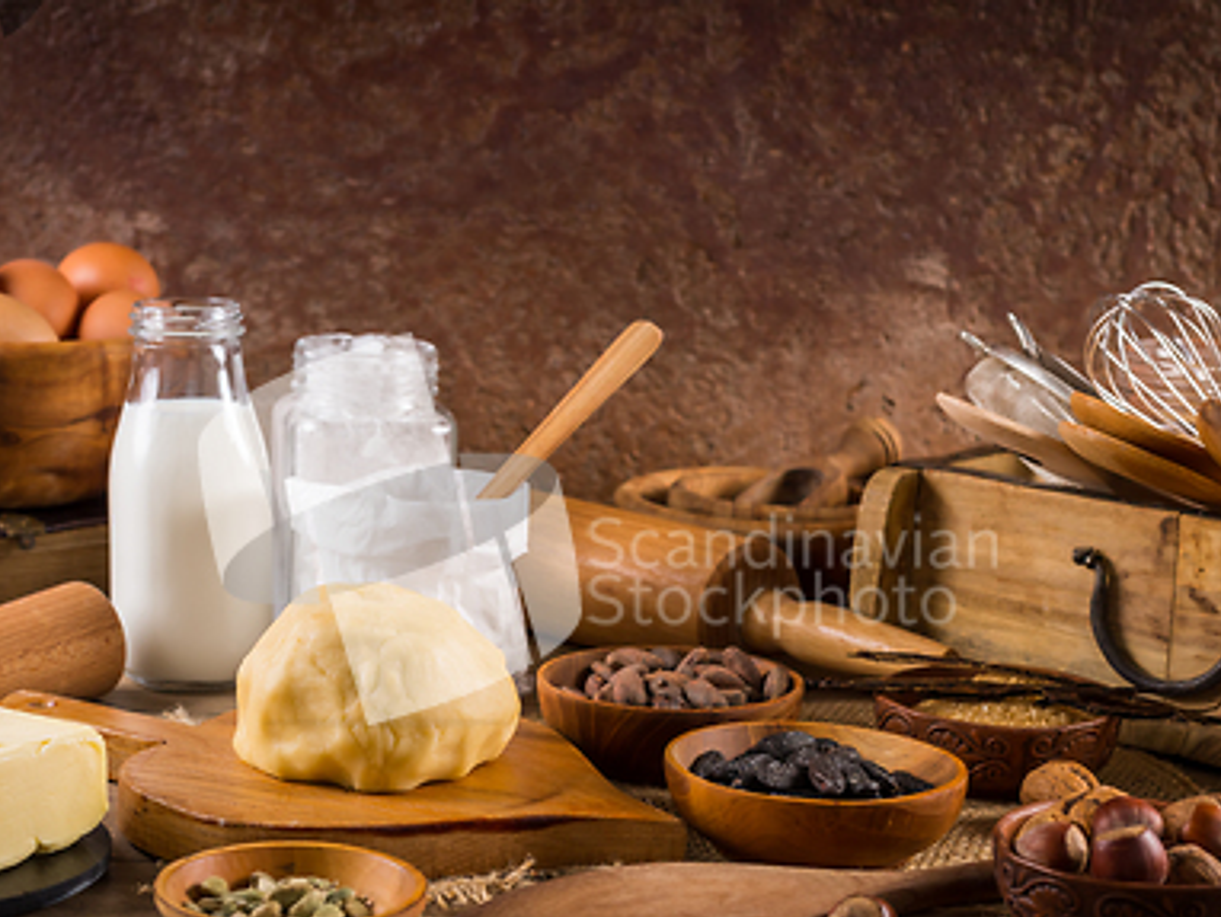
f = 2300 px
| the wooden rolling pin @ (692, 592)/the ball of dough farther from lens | the wooden rolling pin |
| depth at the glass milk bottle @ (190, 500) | 42.2 in |
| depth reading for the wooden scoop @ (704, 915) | 30.8 in |
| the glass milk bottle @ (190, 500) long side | 7.1 in |
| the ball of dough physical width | 4.1 in |
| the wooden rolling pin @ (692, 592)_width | 2.3 in |
